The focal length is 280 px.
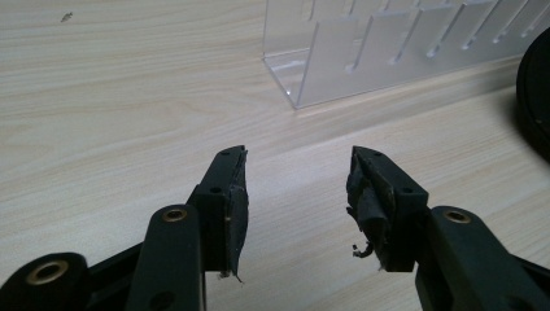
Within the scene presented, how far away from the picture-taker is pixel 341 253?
0.489ft

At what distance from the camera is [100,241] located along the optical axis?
13.9cm

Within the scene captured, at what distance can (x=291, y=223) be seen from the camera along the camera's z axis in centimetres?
15.6

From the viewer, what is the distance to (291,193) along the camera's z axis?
167 mm

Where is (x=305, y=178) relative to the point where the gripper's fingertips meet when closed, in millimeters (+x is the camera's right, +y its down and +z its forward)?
(9, 8, 62)

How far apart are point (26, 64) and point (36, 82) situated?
2.3 centimetres

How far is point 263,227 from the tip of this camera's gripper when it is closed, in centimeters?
5.4

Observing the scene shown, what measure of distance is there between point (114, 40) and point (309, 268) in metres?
0.233

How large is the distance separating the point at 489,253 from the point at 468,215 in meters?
0.014

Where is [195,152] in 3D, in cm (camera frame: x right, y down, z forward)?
(-4.9, -0.2, 17.6)

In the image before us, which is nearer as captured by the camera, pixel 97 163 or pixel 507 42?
pixel 97 163

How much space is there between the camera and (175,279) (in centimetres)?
5.1

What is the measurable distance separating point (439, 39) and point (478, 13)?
0.095 ft

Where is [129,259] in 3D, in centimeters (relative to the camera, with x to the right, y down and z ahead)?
(-3.4, 2.5, 6.6)

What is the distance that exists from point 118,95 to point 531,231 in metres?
0.283

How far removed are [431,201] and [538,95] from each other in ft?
0.431

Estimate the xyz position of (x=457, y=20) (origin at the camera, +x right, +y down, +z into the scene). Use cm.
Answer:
(12.8, -9.4, 19.4)

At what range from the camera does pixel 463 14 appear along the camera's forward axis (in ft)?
0.630

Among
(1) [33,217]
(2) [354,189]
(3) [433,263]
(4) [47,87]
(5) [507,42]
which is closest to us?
(3) [433,263]

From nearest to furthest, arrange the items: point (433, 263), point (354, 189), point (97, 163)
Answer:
point (433, 263) < point (354, 189) < point (97, 163)

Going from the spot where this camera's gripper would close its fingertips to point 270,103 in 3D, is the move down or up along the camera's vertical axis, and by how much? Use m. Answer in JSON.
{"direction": "up", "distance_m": 0.046}

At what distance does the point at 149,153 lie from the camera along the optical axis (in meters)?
0.172

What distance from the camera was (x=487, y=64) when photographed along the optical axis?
0.276 m

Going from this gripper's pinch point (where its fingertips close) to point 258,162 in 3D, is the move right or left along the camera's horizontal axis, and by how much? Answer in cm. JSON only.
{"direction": "left", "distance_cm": 2.0}

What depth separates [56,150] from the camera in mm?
165

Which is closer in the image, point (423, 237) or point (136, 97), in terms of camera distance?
point (423, 237)

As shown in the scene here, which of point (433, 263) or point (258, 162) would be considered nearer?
point (433, 263)
